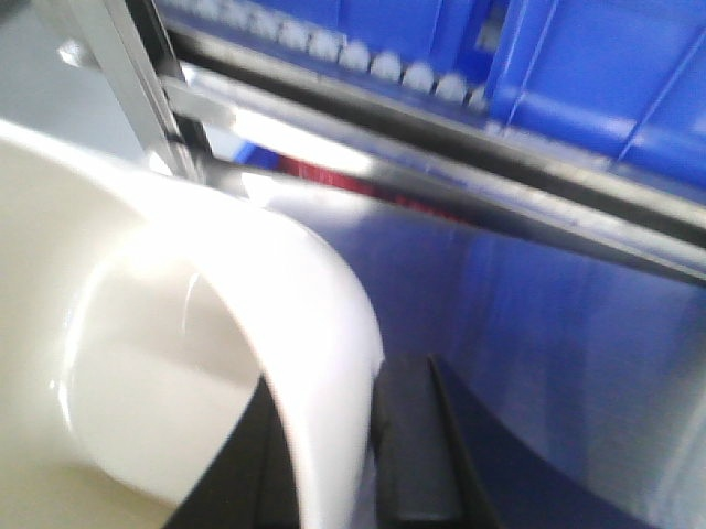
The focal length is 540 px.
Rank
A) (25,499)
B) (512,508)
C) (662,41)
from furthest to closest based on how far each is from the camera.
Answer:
(662,41)
(25,499)
(512,508)

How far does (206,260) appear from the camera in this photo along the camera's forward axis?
3.75 inches

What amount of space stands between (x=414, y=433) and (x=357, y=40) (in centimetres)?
52.8

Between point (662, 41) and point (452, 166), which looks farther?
point (452, 166)

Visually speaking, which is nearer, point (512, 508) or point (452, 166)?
point (512, 508)

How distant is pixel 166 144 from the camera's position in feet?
2.126

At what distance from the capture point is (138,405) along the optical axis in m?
0.182

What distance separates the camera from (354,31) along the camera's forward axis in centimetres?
55.7

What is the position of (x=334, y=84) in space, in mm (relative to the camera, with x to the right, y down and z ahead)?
(-16, -165, 553)

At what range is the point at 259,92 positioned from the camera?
566 mm

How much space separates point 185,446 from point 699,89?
1.385 ft

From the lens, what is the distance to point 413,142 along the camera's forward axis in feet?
1.769

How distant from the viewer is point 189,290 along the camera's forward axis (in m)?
0.184

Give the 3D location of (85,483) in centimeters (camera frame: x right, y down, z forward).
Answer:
(-8.3, 7.4, 17.3)

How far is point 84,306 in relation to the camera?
18.3 centimetres

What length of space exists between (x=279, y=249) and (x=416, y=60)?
483 millimetres

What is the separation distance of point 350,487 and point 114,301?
0.400ft

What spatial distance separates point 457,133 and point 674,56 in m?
0.184

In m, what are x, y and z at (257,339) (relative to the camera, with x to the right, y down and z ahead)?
(-0.015, 0.015, 0.088)

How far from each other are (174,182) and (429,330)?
0.378 metres

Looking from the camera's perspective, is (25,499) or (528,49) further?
(528,49)

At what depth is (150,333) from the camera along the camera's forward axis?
0.184 metres

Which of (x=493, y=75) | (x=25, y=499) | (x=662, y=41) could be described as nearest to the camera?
(x=25, y=499)
